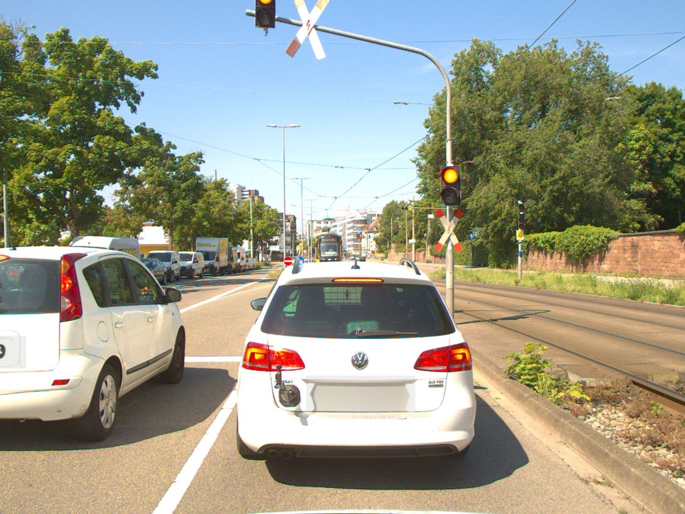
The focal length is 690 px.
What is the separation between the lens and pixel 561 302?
19276 mm

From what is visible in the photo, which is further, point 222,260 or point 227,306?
point 222,260

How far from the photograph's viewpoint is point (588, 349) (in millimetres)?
9840

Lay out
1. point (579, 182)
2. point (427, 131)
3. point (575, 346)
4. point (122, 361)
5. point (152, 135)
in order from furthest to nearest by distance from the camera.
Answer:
point (427, 131) → point (579, 182) → point (152, 135) → point (575, 346) → point (122, 361)

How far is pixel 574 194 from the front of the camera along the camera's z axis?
5091cm

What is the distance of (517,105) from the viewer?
53.5 meters

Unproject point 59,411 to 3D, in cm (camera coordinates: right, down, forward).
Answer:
(-212, 111, 519)

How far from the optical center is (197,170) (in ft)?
182

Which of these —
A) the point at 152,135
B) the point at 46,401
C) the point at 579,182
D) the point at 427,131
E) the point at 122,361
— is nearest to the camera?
the point at 46,401

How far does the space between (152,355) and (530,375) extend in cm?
405

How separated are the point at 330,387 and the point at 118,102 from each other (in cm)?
3391

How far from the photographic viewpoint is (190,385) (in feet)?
26.7

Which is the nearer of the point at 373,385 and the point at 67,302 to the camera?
the point at 373,385

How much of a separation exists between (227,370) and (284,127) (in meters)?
41.1

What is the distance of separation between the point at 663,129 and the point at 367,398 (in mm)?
82416

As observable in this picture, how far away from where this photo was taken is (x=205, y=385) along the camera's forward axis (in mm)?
8116

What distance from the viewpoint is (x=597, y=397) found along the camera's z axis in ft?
22.0

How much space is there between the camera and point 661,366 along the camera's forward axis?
835 centimetres

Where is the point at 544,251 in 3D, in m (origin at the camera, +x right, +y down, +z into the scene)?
(13.66, -0.36, 46.68)

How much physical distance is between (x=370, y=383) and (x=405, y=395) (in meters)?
0.31

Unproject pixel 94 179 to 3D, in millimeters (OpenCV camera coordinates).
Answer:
(-12025, -3584, 33510)

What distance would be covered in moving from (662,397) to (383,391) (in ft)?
13.6

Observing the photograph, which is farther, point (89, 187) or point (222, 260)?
point (222, 260)
